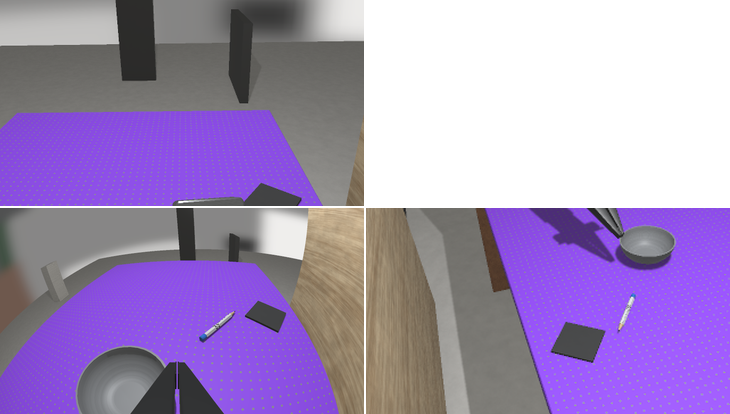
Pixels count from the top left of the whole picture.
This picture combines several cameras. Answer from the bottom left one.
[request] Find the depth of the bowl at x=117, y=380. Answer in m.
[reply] 0.189 m.
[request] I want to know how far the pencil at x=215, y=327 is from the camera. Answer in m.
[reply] 0.271 m.
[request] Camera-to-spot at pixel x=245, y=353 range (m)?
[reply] 0.223 m.
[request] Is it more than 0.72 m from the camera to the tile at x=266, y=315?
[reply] No.
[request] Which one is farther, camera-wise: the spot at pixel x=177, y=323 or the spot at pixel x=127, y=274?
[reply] The spot at pixel x=127, y=274.
